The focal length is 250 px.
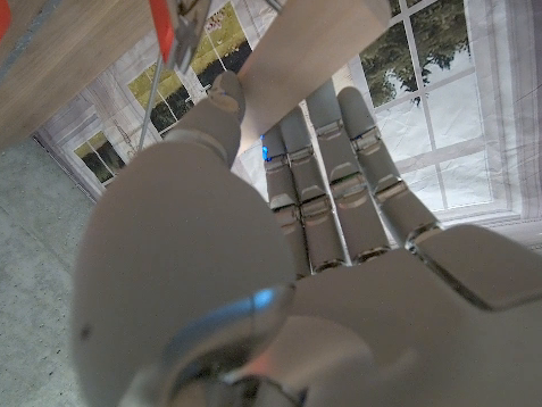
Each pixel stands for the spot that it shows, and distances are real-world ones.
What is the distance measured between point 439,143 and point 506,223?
23.2cm

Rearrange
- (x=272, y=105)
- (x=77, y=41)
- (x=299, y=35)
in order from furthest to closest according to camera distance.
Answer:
(x=77, y=41) → (x=272, y=105) → (x=299, y=35)

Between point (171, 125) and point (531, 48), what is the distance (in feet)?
2.442

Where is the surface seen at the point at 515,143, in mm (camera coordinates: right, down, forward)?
(458, -103, 456)

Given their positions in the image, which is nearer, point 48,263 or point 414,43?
point 414,43

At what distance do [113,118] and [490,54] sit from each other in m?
0.877

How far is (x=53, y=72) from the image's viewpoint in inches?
20.44

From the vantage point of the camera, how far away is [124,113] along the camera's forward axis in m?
0.720

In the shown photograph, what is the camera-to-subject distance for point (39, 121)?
0.776 metres

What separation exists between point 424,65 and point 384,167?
1.476 ft

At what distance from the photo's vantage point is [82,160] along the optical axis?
881 millimetres

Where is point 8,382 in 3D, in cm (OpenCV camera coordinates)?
(-74.0, 46.6, 73.9)

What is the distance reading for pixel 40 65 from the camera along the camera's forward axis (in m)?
0.463

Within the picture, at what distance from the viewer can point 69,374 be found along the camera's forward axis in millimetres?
856

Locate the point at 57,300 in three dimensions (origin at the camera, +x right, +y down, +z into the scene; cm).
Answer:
(-71.5, 30.1, 87.6)

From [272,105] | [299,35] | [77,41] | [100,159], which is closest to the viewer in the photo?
[299,35]

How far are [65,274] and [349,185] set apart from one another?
1119 millimetres

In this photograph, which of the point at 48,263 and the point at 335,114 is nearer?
the point at 335,114

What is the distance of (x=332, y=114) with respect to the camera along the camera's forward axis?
0.126 meters

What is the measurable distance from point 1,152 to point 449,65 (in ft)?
4.062

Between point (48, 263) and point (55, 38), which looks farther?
point (48, 263)

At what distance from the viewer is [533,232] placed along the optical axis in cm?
52.4

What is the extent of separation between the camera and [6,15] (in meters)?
0.276
